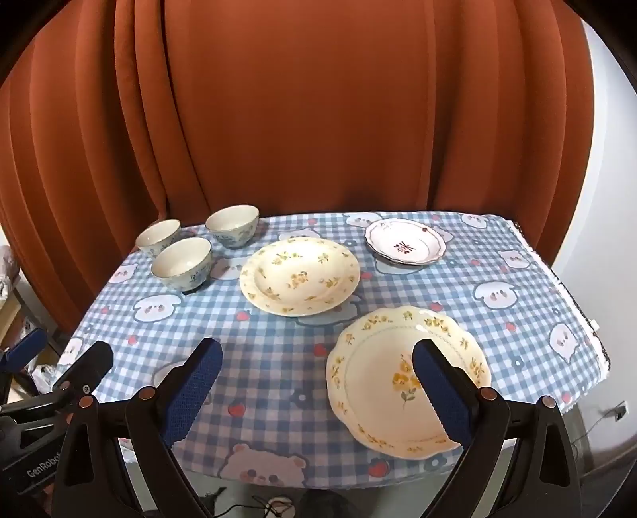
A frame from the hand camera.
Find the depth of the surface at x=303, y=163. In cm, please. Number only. 55.5
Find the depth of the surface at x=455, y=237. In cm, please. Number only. 55.1
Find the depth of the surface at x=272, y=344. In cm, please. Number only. 34.3
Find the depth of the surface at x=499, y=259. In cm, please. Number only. 47.3
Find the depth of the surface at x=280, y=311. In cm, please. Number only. 34.8
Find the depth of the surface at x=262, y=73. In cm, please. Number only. 39.2
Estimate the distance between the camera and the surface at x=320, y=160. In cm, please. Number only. 55.0
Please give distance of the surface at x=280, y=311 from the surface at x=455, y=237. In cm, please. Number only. 47.7
